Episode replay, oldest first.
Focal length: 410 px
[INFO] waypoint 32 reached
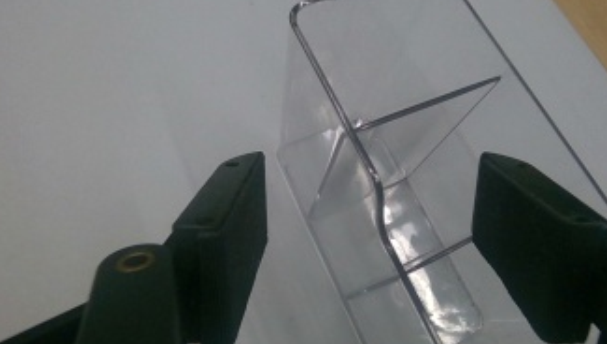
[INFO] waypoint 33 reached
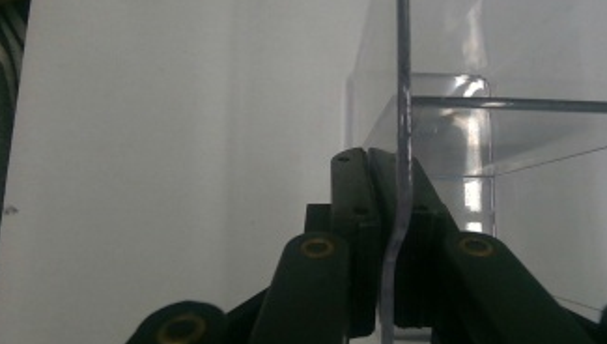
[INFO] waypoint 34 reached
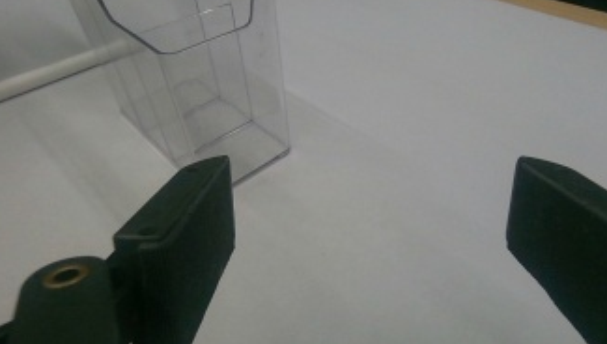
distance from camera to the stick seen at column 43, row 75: 32.4cm
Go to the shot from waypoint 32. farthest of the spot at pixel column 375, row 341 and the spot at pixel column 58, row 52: The spot at pixel column 58, row 52
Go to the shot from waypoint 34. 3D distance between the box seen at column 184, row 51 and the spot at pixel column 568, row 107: 25.8cm
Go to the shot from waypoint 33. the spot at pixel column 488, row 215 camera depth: 16.2cm
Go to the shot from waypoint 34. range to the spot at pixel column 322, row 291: 18.4cm
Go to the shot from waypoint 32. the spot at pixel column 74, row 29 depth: 22.8cm
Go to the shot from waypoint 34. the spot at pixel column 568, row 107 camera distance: 27.3cm
